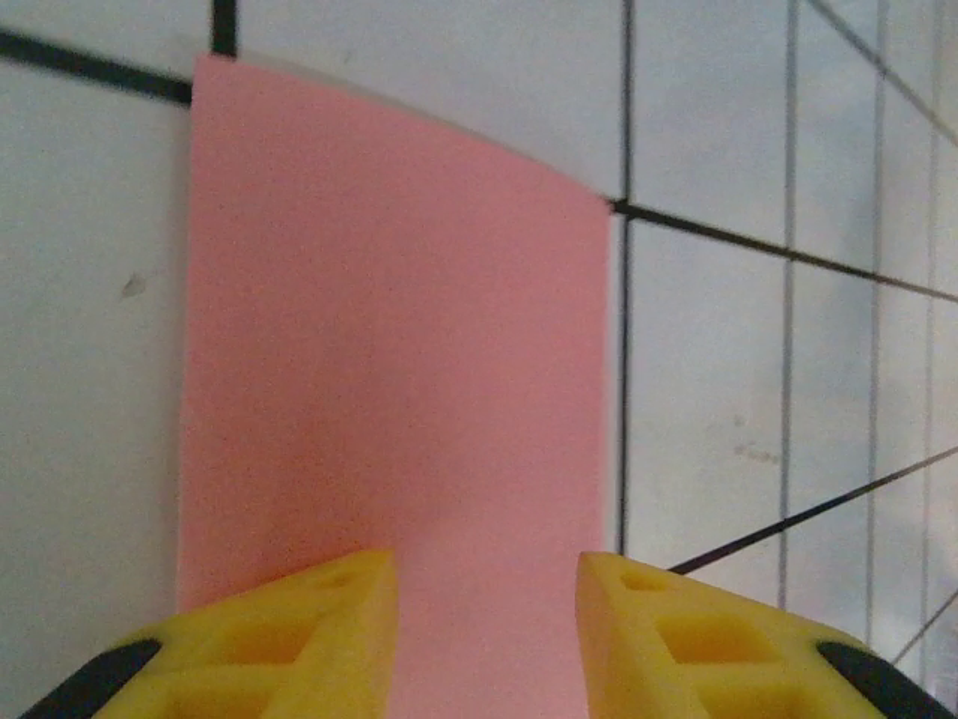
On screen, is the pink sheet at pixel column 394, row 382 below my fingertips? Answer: no
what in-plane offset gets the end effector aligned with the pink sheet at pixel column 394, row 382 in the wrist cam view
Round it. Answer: 0.02 m to the left, then 0.02 m up
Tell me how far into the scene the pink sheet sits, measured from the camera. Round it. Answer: roughly 0.11 m
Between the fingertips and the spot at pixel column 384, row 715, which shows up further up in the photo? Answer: the fingertips
